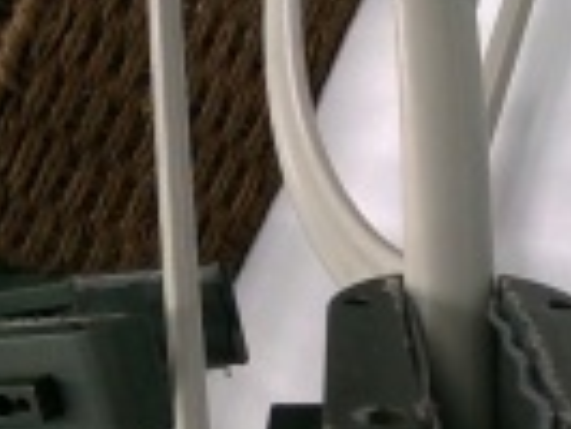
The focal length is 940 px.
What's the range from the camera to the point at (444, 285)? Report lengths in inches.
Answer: 3.6
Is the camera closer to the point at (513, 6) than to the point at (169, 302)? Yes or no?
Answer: no
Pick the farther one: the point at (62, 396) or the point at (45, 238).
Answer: point at (45, 238)
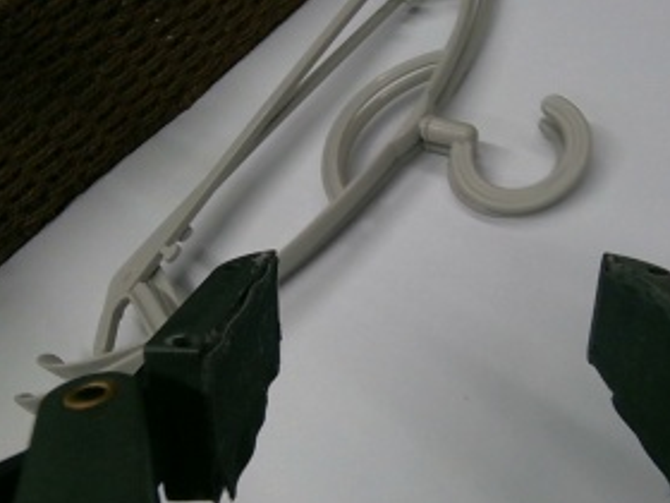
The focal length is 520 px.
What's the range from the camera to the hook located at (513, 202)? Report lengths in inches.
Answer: 9.1
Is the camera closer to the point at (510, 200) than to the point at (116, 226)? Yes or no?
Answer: yes
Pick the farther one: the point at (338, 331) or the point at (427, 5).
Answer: point at (427, 5)
